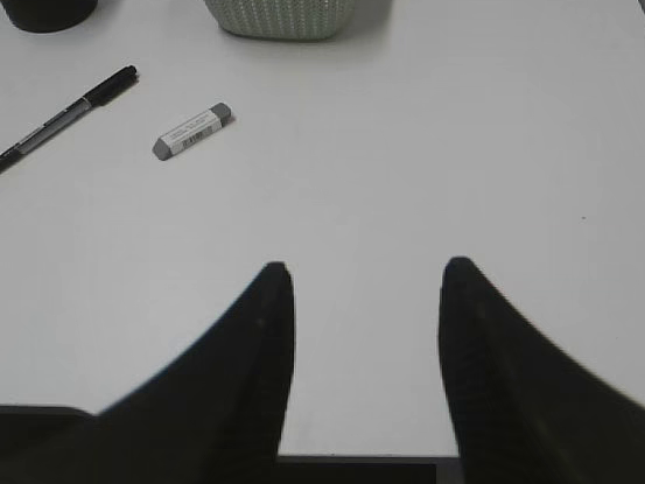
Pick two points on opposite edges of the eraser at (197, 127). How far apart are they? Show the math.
True size ≈ 6.6 cm
Edges: (154, 153), (229, 109)
Apparent size = √((229 - 154)² + (153 - 109)²) = 87 px
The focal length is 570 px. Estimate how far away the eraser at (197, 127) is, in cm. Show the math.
Distance from the camera = focal length · true size / apparent size = 570 · 6.6 / 87 = 43.2 cm
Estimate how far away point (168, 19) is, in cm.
53.5
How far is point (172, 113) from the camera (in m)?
0.463
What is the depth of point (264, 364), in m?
0.091
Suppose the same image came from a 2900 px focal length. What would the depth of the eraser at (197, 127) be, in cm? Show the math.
Distance from the camera = focal length · true size / apparent size = 2900 · 6.6 / 87 = 220.0 cm
